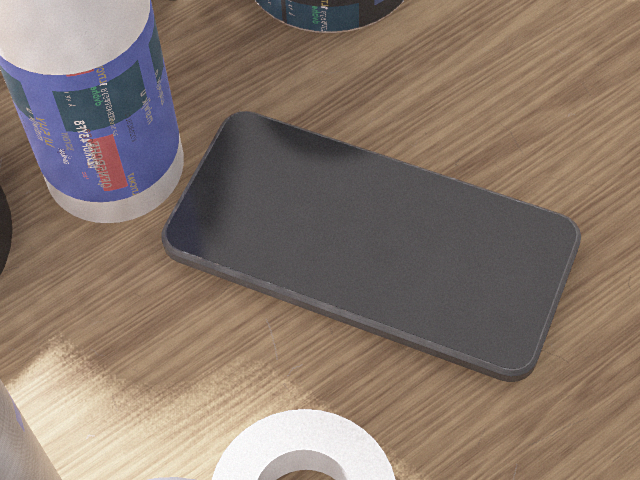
In camera coordinates, the phone at pixel (376, 243) has a depth of 44.7 cm.
At its longest, the phone at pixel (376, 243) measures roughly 14.4 cm.
